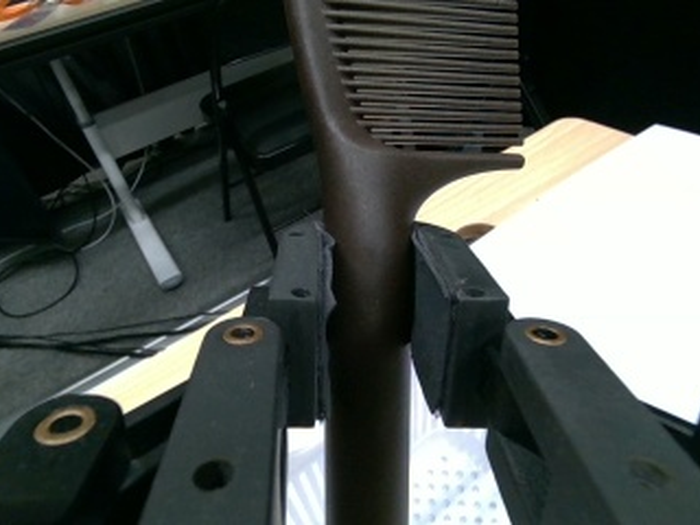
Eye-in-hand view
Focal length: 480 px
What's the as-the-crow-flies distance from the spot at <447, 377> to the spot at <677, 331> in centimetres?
Roughly 32.0 cm
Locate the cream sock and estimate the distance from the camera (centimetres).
I can't spot any cream sock.
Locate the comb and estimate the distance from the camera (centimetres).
<386, 219>, 9.8 cm
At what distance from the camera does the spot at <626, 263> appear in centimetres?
Roughly 37.5 cm
